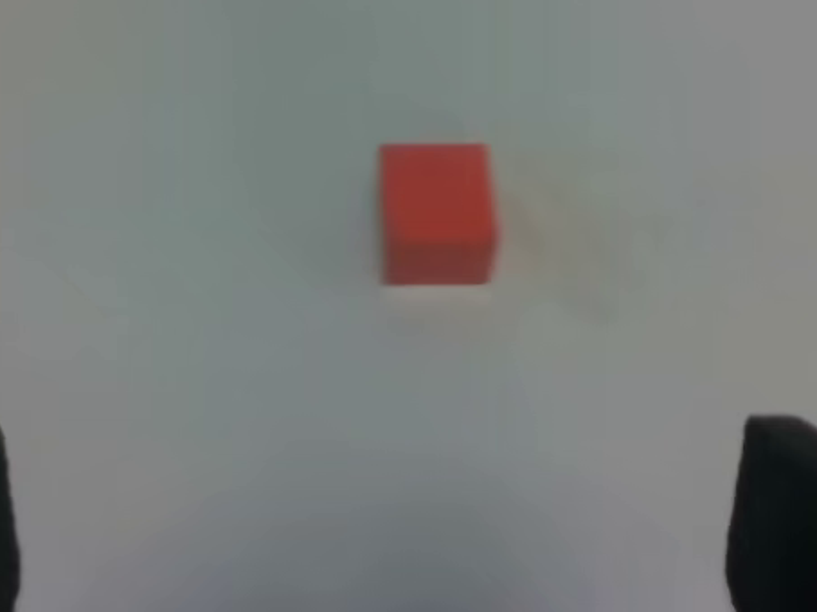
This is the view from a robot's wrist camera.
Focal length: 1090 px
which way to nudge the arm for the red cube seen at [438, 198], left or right It's right for the red cube seen at [438, 198].
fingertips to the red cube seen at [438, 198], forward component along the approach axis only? About 24.3 cm, forward only.
